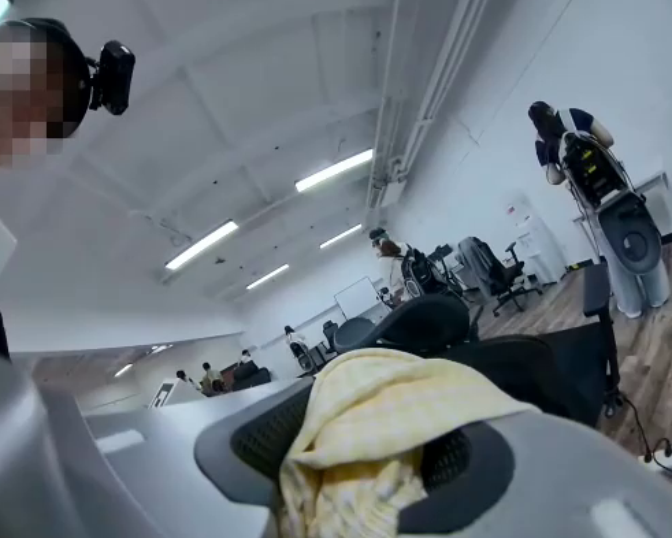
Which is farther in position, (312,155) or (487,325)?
(312,155)

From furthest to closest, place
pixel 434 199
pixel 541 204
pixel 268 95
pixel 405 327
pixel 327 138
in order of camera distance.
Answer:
pixel 434 199 > pixel 327 138 > pixel 268 95 > pixel 541 204 > pixel 405 327

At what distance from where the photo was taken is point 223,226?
8.316ft

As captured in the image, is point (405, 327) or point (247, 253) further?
point (247, 253)

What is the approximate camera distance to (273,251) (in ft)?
17.071

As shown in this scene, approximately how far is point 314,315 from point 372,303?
150.7cm

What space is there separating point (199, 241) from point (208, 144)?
125.8cm

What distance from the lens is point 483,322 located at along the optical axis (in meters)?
2.265

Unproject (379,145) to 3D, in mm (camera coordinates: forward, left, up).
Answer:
(3371, -750, 2225)

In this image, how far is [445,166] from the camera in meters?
2.982

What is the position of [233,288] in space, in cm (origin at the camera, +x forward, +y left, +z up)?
(529.6, 275.8, -49.5)

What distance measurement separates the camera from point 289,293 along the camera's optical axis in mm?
5276

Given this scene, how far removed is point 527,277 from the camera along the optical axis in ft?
7.004

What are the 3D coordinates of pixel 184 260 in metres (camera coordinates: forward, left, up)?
(2.613, 2.149, 0.132)

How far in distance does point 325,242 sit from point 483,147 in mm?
3879

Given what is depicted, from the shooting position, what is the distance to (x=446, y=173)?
119.64 inches

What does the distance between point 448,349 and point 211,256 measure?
460.1cm

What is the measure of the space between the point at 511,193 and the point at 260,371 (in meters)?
3.877

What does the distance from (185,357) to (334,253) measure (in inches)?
176.11

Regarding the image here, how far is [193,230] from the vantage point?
3.234m

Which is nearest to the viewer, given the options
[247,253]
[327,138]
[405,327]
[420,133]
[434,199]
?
[405,327]

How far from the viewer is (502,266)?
1936mm

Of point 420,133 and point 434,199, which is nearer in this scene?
point 420,133
